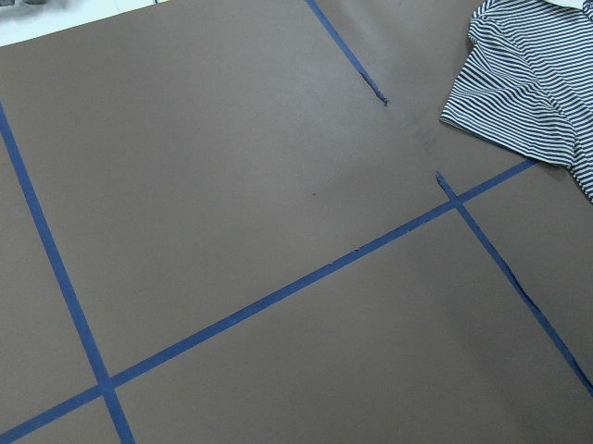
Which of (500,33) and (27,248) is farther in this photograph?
(500,33)

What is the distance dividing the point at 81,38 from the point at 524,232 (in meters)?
0.563

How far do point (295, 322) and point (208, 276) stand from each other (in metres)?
0.095

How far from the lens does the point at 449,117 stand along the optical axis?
53.2 cm

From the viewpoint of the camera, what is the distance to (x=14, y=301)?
0.390 meters

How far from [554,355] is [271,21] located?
0.509m

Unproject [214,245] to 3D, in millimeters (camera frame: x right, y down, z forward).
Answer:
(-83, 21, 434)

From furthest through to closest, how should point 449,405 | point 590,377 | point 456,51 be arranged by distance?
point 456,51
point 590,377
point 449,405

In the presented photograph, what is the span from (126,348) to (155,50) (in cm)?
34.7

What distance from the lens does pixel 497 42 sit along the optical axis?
23.25 inches

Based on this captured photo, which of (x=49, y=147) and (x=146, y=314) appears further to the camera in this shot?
(x=49, y=147)

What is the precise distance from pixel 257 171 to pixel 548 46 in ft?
1.527

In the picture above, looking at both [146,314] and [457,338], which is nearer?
[146,314]

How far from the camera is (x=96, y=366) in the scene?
0.378 m

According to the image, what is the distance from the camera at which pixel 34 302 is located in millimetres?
391

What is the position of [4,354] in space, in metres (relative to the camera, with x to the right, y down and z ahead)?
(-0.254, 0.113, 0.372)

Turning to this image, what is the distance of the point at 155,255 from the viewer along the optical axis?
42.3 cm

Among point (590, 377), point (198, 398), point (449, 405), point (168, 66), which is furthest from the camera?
point (168, 66)

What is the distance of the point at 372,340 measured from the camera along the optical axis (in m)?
0.418

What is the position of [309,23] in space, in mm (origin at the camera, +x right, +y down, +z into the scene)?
(16, -264, 566)

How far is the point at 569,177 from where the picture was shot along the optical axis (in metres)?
0.525

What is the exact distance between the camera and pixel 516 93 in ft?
1.848

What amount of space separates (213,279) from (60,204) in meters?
0.171
